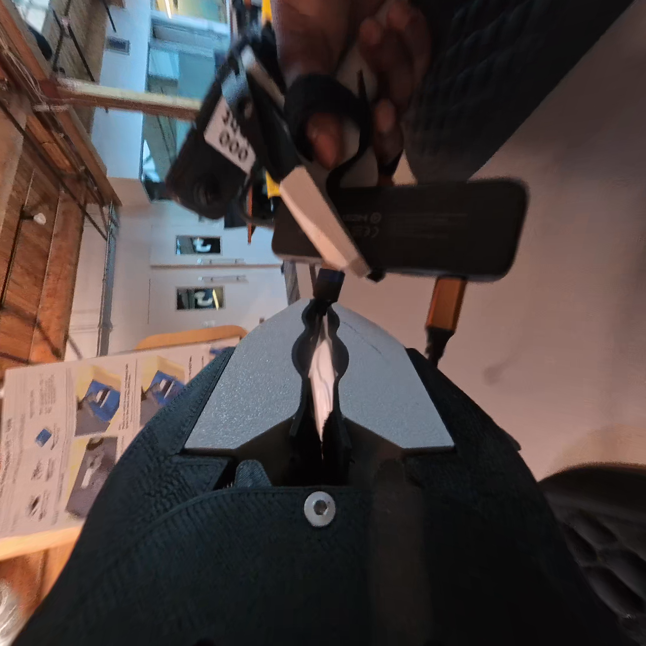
<question>Find which of pixel (628, 16) and pixel (126, 458) lies farther from the camera.
1: pixel (628, 16)
2: pixel (126, 458)</question>
<answer>1</answer>
<question>Give the depth of pixel (4, 619) relative to the camera.
1: 421.6 cm
2: 196.3 cm</question>
<answer>2</answer>
<question>Between pixel (29, 574) and pixel (184, 151), which is nearer the lens?
1: pixel (184, 151)
2: pixel (29, 574)</question>
<answer>1</answer>
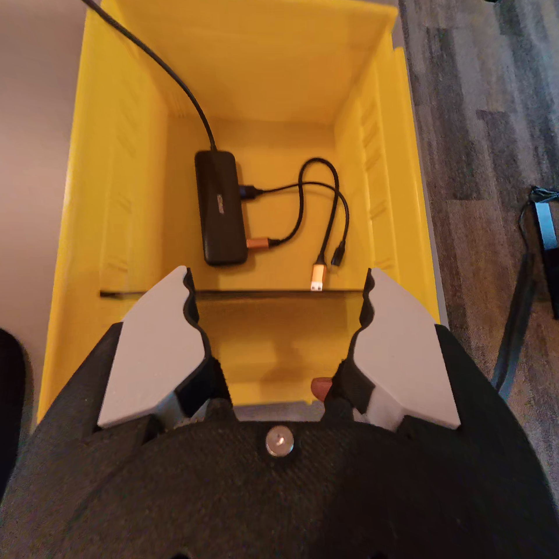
<question>Find which of pixel (435, 24) and pixel (469, 265) lies farther from the camera.
1: pixel (469, 265)
2: pixel (435, 24)</question>
<answer>2</answer>
<question>Give the depth of pixel (515, 47) relative to the camera.
1: 61.7 cm
2: 131.2 cm</question>
<answer>2</answer>
<question>Between pixel (185, 113) and pixel (536, 178), which is nearer the lens?
1: pixel (536, 178)
2: pixel (185, 113)</question>
<answer>2</answer>
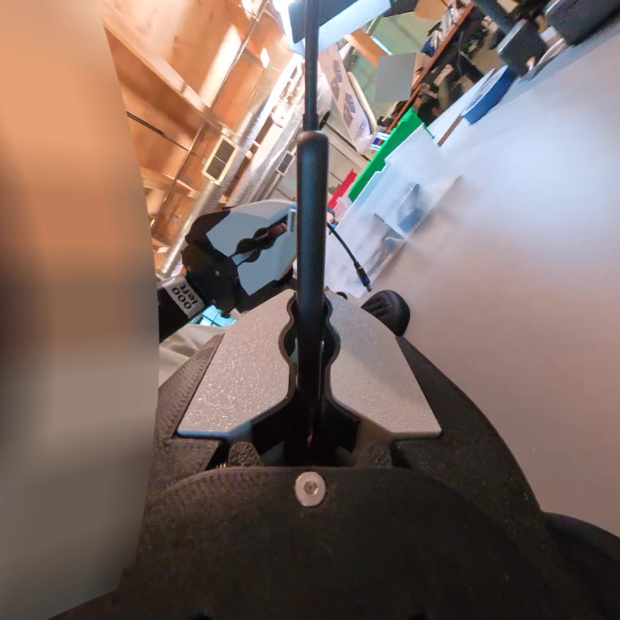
<question>Find which of pixel (559, 112) and pixel (227, 541) lies farther from the camera.
1: pixel (227, 541)
2: pixel (559, 112)</question>
<answer>2</answer>
<question>Give the depth of pixel (461, 94) relative to the camera.
1: 352.5 cm
2: 173.2 cm</question>
<answer>1</answer>
<question>Between pixel (252, 594) and pixel (394, 414), which is nearer the lens?
1: pixel (252, 594)
2: pixel (394, 414)</question>
<answer>1</answer>
